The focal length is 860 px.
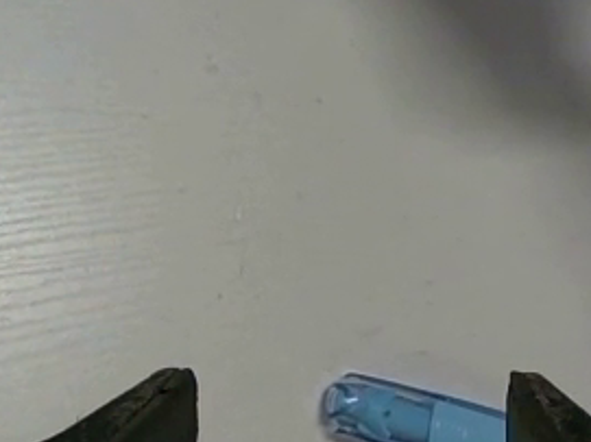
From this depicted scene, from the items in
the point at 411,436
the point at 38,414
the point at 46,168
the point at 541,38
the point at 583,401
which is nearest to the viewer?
the point at 38,414

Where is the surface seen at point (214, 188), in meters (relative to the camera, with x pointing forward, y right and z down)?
(0.278, -0.025, -0.010)

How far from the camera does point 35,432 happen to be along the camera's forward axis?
23.0cm

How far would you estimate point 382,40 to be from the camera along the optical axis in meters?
0.333

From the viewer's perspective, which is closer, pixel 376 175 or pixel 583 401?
pixel 376 175

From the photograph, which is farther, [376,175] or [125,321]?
[376,175]

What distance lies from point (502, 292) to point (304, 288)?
9.2 cm

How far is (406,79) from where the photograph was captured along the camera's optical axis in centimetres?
33.5

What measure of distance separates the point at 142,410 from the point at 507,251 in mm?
242

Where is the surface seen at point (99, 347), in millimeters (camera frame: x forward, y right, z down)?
(245, -55, 36)

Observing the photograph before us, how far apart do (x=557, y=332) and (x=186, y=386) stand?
0.772ft

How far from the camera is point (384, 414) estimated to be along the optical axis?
27.7 centimetres

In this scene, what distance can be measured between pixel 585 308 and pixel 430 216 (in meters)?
0.088

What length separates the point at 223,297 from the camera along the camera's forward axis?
0.884ft

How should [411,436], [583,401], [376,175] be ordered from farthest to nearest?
[583,401] → [376,175] → [411,436]

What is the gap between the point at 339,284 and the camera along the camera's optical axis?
29.3 centimetres

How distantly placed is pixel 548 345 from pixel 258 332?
0.433 ft

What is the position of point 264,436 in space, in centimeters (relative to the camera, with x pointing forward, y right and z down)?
(26.4, -0.9, 6.7)

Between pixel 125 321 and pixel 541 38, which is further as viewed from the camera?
pixel 541 38

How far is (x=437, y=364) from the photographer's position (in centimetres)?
30.5

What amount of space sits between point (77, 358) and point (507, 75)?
8.65 inches

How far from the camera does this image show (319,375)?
27.9 cm

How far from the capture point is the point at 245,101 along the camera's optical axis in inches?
11.54
